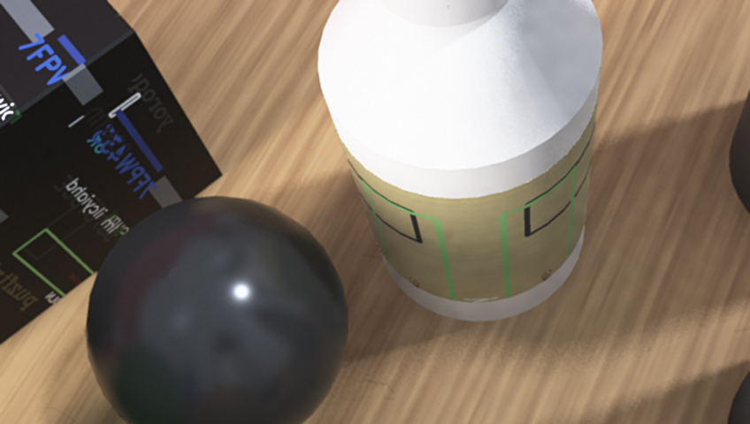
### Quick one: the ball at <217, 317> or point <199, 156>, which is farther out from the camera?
point <199, 156>

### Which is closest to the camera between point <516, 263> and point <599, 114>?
point <516, 263>

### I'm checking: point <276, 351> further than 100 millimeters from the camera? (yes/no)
yes

